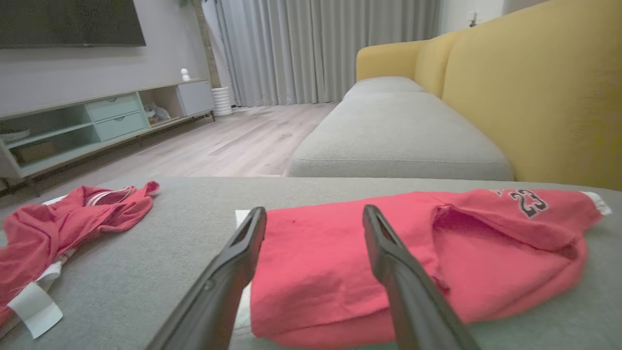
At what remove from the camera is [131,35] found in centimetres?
207.4

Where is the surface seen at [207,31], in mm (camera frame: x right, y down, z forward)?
(-1229, -1928, 2788)

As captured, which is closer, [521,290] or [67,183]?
[521,290]

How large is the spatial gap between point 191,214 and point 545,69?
73.6cm

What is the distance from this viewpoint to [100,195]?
37.1 centimetres

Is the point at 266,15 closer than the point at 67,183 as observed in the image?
No

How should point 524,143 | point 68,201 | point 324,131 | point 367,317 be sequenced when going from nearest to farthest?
point 367,317, point 68,201, point 524,143, point 324,131

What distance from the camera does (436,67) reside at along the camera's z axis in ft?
4.61

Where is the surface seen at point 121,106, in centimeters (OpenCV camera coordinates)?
(-148.7, -69.1, 183.0)

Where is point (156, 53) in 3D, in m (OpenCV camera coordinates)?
(-1.596, -1.454, 2.415)

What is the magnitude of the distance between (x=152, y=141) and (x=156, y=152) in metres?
0.46

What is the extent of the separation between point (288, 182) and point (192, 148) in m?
1.87

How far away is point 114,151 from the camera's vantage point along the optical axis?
213.9cm

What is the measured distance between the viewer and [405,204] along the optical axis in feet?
0.76

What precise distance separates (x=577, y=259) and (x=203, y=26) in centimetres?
355.5

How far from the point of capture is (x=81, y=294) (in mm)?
229

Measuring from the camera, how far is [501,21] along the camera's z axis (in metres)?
0.77

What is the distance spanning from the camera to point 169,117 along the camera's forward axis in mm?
2422

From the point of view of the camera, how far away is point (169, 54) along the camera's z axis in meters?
2.55

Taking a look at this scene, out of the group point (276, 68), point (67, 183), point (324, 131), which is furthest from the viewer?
point (276, 68)

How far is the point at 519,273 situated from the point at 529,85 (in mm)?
578

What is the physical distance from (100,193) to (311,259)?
394 millimetres
